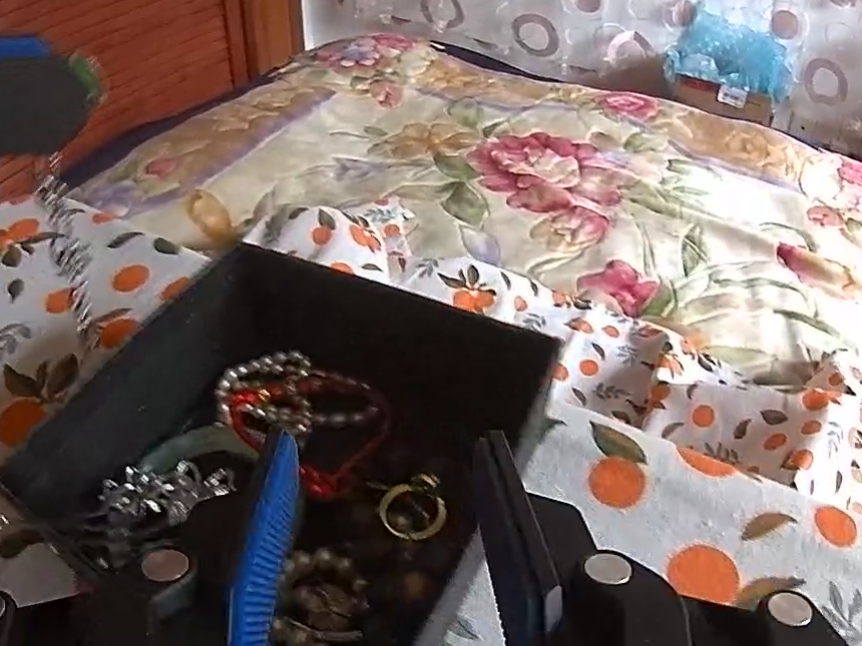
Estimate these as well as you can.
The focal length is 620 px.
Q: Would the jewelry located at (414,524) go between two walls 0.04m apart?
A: Yes
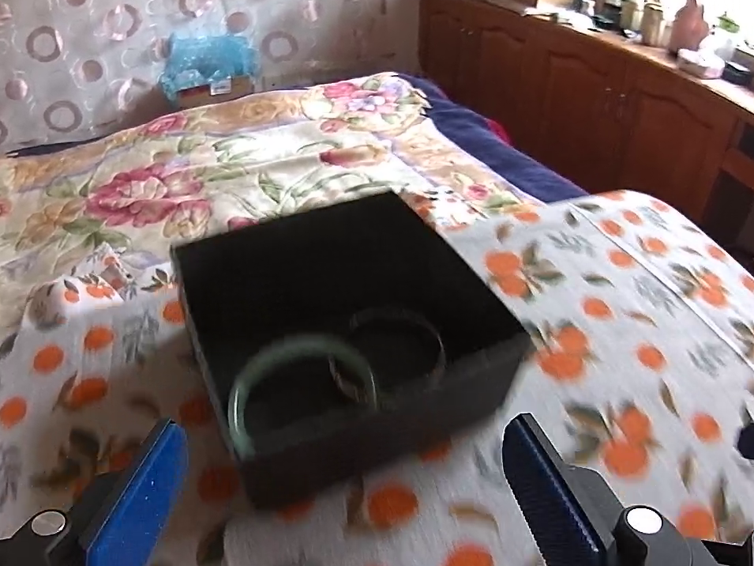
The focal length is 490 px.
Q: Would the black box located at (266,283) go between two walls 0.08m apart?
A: No
